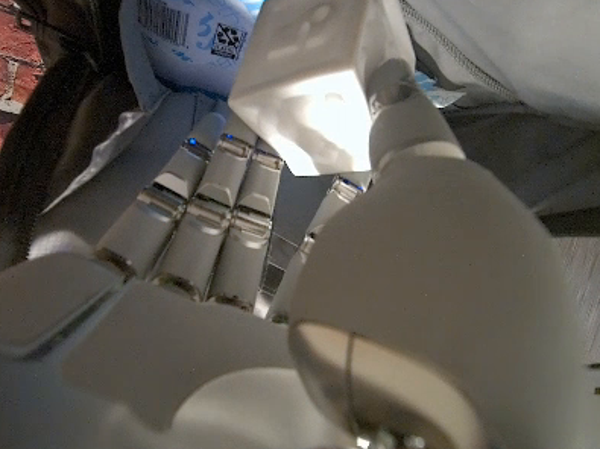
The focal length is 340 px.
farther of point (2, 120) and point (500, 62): Point (2, 120).
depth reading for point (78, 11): 15cm.
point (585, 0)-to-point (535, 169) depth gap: 10cm.
